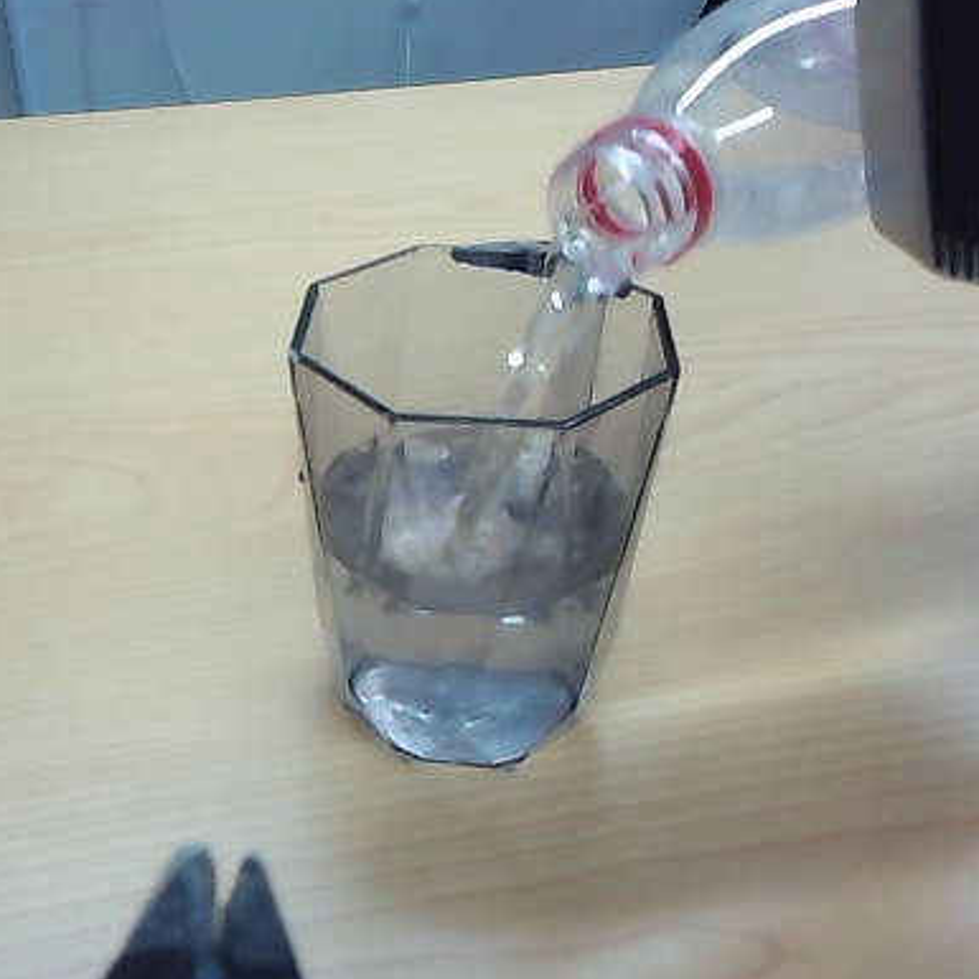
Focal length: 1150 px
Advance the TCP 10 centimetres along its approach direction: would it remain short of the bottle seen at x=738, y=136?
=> yes
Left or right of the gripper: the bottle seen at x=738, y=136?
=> right
